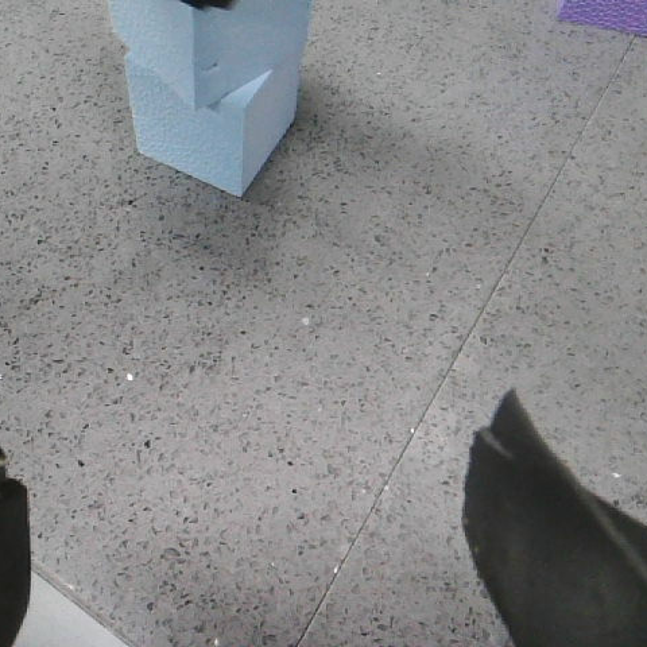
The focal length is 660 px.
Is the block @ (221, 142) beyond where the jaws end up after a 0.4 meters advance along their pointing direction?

no

